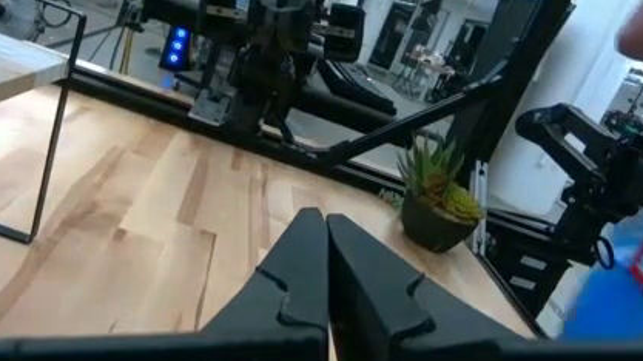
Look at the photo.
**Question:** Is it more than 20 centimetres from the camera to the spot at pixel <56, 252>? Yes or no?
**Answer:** yes

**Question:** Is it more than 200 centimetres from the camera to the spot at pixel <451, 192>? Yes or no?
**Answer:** no

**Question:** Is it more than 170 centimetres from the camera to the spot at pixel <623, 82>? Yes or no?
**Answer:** yes

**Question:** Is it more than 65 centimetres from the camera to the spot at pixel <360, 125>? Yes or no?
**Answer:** yes

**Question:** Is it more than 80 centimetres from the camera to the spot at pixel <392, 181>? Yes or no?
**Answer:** yes

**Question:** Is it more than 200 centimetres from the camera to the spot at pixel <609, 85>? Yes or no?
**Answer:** yes

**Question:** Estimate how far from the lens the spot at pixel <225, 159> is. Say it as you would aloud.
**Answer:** eighty-nine centimetres

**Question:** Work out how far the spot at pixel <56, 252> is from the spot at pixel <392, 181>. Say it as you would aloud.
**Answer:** seventy-seven centimetres

